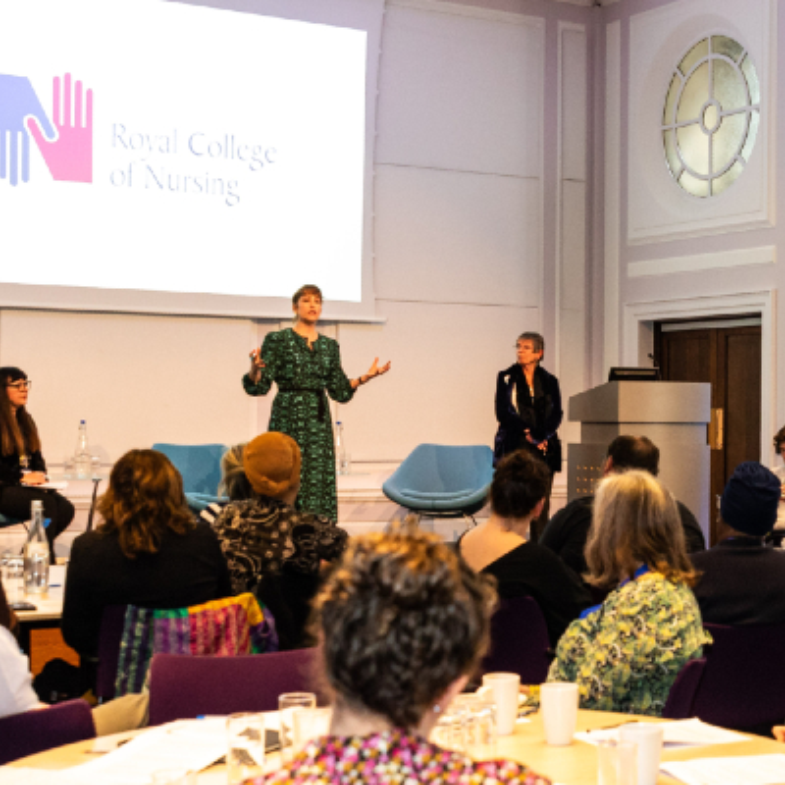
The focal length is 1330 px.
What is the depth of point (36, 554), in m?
4.227
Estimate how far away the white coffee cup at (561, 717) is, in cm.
224.2
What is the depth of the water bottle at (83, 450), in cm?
850.0
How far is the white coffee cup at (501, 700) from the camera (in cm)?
229.9
